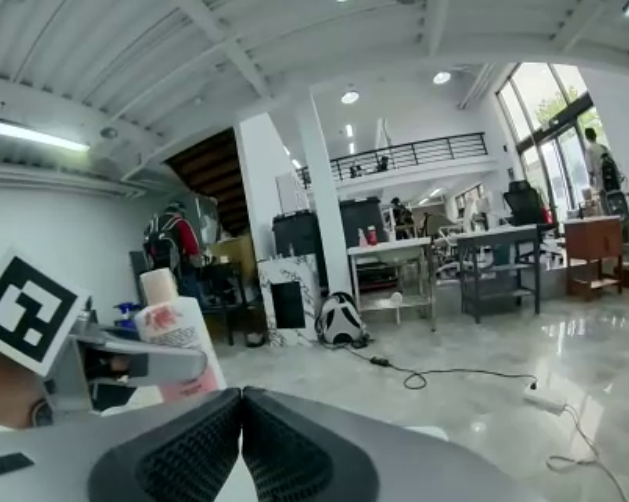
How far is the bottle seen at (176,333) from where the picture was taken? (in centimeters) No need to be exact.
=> Maybe 18 cm.
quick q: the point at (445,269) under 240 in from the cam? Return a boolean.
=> true
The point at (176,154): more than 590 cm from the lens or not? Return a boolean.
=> false
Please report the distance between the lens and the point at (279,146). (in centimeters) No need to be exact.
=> It's about 424 cm away.
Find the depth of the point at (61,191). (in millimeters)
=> Depth: 2177 mm.
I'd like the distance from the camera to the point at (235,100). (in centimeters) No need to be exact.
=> Somewhere near 238 cm.
